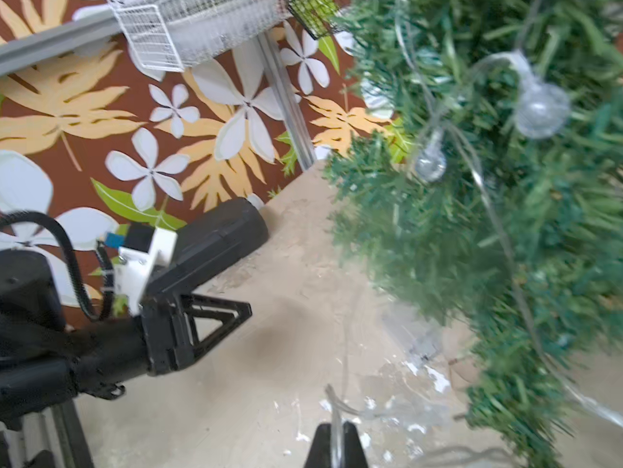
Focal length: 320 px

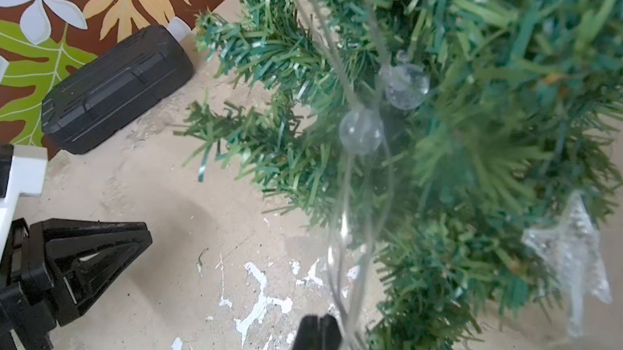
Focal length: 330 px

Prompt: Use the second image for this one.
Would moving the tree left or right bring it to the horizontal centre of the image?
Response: left

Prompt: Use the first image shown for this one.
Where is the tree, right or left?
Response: right

